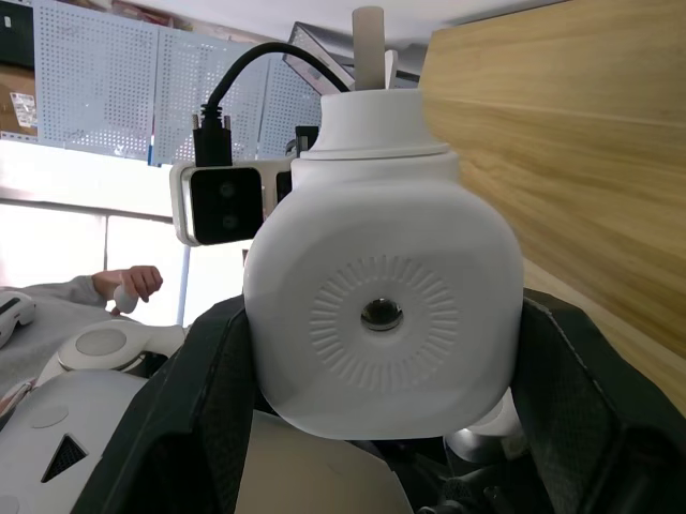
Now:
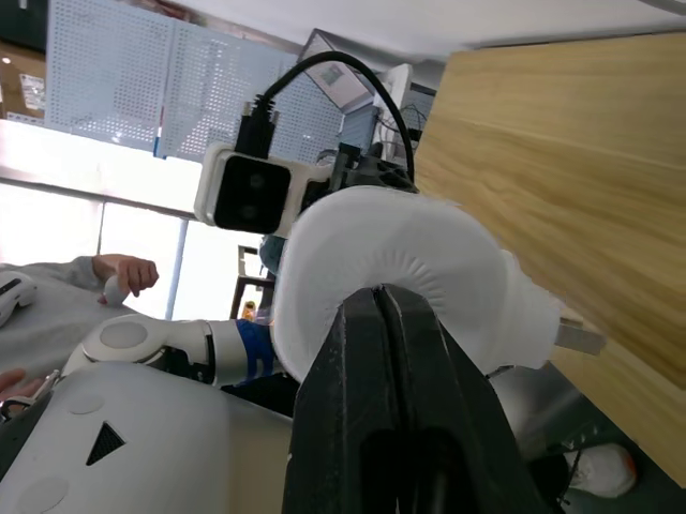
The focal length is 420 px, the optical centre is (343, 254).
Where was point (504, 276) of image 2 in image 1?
moved
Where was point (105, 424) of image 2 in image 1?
[67, 437]
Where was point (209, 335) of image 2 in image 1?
moved
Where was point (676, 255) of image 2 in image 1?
[669, 217]
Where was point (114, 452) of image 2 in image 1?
[73, 466]
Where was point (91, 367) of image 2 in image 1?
[64, 377]
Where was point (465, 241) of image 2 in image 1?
moved
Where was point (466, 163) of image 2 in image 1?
[453, 143]
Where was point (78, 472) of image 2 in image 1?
[32, 490]
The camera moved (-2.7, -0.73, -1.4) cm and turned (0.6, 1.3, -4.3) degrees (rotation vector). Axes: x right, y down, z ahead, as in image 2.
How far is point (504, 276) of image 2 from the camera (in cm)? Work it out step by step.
In image 1: it moved, so can't triangulate
Depth by eye ~ 11.8 cm
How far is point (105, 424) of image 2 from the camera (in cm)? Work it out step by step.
In image 1: (67, 437)
Lens distortion: small
Without the rotation = (67, 437) rotated by (-0.6, -1.3, 4.3) degrees = (38, 423)
Parallax in x = 38 - 105 = -67 px
Pixels from centre = 38 - 343 = -305 px
Depth = (focal length * move right - pixels from centre * move ahead) / parallax = (420 * (-2.7) - (-305) * (-1.4)) / (-67) = (-1134 - 427) / (-67) = -1561 / (-67) = 23.3 cm
